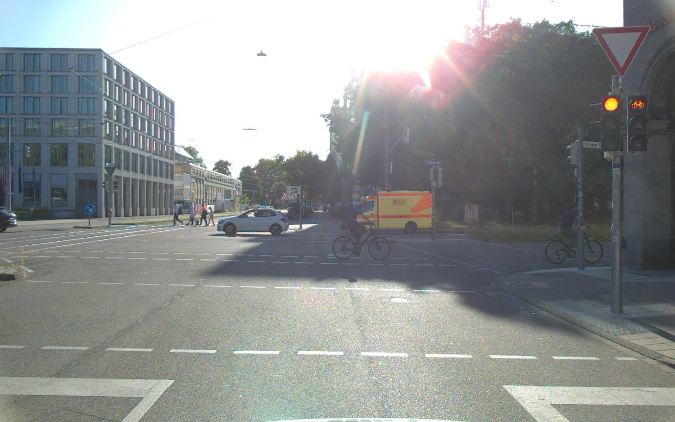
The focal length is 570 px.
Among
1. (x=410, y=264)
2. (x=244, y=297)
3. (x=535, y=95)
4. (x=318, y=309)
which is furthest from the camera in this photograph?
(x=535, y=95)

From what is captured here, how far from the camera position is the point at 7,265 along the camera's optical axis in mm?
13941

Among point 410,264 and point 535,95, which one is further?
point 535,95

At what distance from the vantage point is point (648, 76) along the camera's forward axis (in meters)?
13.5

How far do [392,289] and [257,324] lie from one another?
13.5 ft

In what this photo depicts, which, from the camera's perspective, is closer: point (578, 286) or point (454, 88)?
point (578, 286)

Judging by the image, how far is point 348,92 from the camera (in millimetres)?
51444

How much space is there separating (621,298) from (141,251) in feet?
47.7

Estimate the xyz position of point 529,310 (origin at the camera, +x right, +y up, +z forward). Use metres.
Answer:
(3.08, -1.62, 9.36)

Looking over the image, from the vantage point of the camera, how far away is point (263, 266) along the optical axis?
15110mm

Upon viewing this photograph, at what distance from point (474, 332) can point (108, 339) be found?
14.9 ft

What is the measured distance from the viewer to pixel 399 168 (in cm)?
4698

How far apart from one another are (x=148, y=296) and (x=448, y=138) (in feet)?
118

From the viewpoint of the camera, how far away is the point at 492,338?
23.5 feet

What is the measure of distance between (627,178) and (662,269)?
2.40 m

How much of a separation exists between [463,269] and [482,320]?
7.05 meters

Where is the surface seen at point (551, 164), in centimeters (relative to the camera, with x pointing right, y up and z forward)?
(1577, 308, 4294)

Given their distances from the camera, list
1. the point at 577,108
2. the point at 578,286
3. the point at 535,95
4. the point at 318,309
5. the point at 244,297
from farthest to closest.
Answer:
the point at 577,108, the point at 535,95, the point at 578,286, the point at 244,297, the point at 318,309

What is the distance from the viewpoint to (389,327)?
767cm

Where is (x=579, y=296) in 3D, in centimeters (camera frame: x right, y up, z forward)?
(423, -152, 1016)

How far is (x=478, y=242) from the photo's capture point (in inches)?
943

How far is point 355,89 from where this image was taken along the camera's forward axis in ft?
168

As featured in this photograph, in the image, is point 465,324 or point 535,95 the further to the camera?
point 535,95
